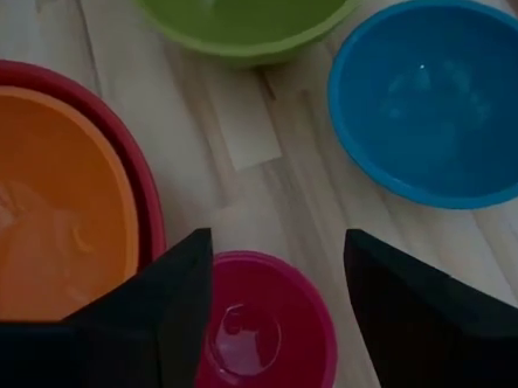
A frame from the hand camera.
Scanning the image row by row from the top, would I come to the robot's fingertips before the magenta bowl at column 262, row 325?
Yes.
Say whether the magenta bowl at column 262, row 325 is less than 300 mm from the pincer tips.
Yes.
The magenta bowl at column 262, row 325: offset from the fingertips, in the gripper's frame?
5 mm to the right; 140 mm down; 124 mm forward.
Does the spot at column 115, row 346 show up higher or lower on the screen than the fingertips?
Lower.
